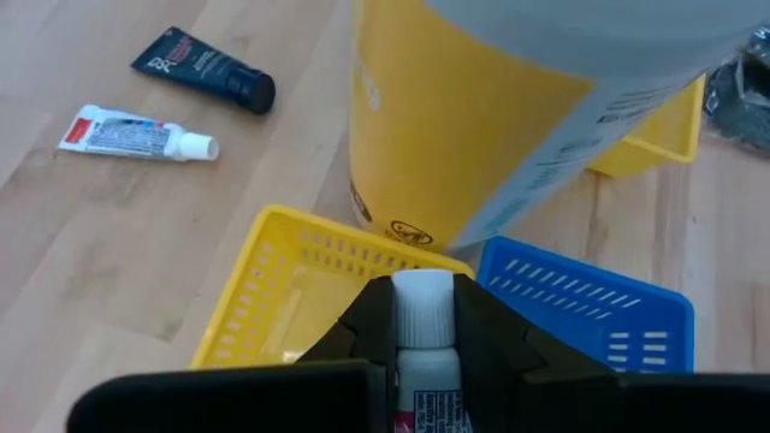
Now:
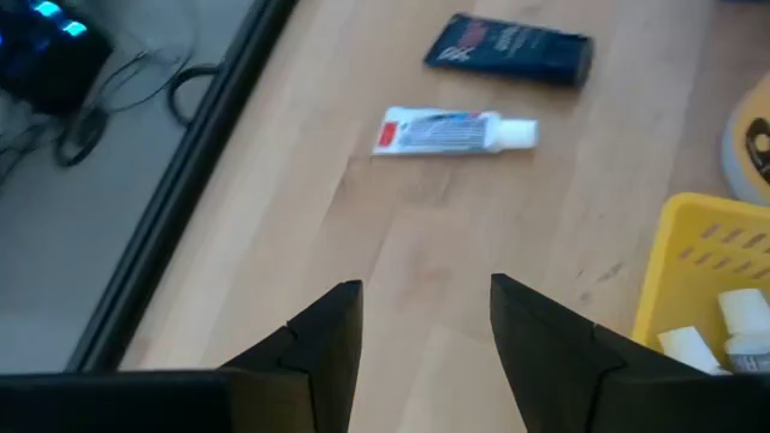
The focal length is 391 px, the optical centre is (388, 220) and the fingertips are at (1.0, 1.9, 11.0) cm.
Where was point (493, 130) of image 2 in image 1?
[174, 141]
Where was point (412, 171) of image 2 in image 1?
[100, 170]
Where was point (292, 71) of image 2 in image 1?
out of view
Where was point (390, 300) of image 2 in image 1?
[53, 295]
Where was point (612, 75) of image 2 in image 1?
[294, 109]
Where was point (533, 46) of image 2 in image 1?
[219, 72]
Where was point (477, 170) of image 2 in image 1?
[166, 175]
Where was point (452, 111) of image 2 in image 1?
[143, 118]
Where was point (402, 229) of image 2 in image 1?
[78, 226]
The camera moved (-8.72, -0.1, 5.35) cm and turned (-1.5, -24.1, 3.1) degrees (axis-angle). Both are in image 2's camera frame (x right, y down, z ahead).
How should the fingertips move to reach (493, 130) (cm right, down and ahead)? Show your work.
Match in image 1: (174, 141)
Lens distortion: small
With the camera's turn undone = (174, 141) rotated by (1.5, 24.1, -3.1) degrees = (352, 147)
Shift in x = 352 - 493 = -141 px
Pixels from centre = 352 - 388 = -36 px
Depth = (focal length × move right - pixels from centre × move ahead) / shift = (391 × (-8.72) - (-36) × 5.35) / (-141) = (-3409.52 - (-192.6)) / (-141) = -3216.92 / (-141) = 22.8 cm
Right of the camera = (x - centre x) × depth / focal length = (493 - 388) × 22.8 / 391 = 6.1 cm
Down from the camera = (y - centre y) × depth / focal length = (130 - 220) × 22.8 / 391 = -5.2 cm
From the fingertips = (right, down, depth) - fingertips = (6.1, -5.2, 22.8) - (1.0, 1.9, 11.0) = (5.1, -7.1, 11.8) cm
If I closed now, would that point be between the fingertips? no
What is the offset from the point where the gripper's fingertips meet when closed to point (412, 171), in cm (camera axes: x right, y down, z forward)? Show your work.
Match in image 1: (100, 170)
Lens distortion: small
With the camera's turn undone = (100, 170) rotated by (1.5, 24.1, -3.1) degrees = (300, 178)
Shift in x = 300 - 412 = -112 px
Pixels from centre = 300 - 388 = -88 px
Depth = (focal length × move right - pixels from centre × move ahead) / shift = (391 × (-8.72) - (-88) × 5.35) / (-112) = (-3409.52 - (-470.8)) / (-112) = -2938.72 / (-112) = 26.2 cm
Right of the camera = (x - centre x) × depth / focal length = (412 - 388) × 26.2 / 391 = 1.6 cm
Down from the camera = (y - centre y) × depth / focal length = (171 - 220) × 26.2 / 391 = -3.3 cm
From the fingertips = (right, down, depth) - fingertips = (1.6, -3.3, 26.2) - (1.0, 1.9, 11.0) = (0.6, -5.2, 15.2) cm
If I closed now, would that point be between the fingertips? no
